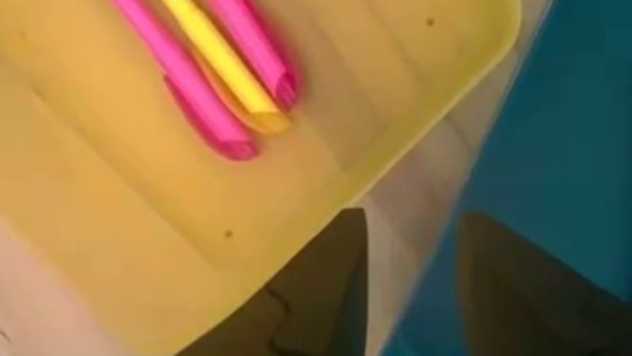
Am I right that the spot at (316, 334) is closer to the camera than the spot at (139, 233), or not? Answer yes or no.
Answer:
Yes.
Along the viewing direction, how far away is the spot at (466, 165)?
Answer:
About 26.1 centimeters.
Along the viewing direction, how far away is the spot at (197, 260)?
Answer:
About 29.8 centimeters.
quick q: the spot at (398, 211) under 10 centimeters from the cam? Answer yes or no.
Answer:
No.
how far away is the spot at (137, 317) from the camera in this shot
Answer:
About 25.7 centimeters.
